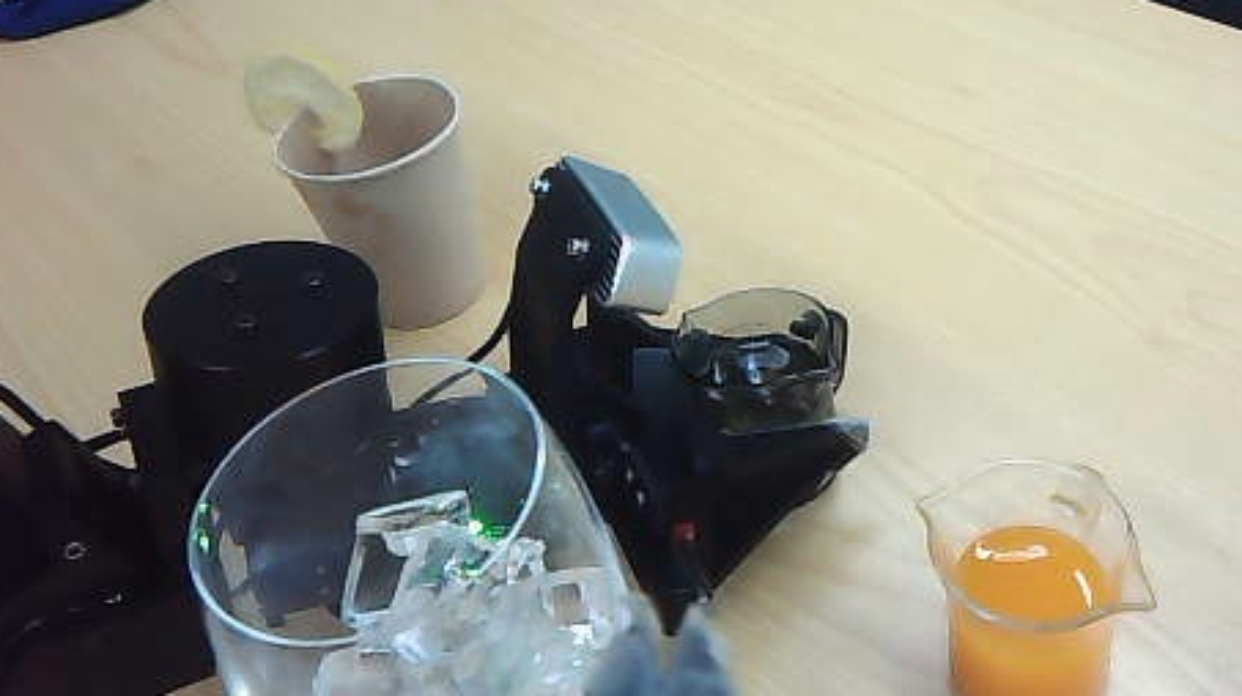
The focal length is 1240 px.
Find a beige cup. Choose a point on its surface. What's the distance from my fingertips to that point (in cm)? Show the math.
Where the fingertips would meet: at (669, 650), depth ~ 9.6 cm
Beige cup: at (390, 198), depth ~ 50.4 cm
Forward = object depth - fingertip depth = 50.4 - 9.6 = 40.8 cm
Right of the fingertips ~ -15.1 cm
Down from the fingertips ~ -2.4 cm
Distance = sqrt(forward**2 + right**2 + down**2) = sqrt(40.8**2 + (-15.1)**2 + (-2.4)**2) = 43.6 cm
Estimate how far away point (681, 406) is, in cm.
42.0
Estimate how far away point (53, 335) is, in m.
0.575
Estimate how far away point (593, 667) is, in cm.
24.4
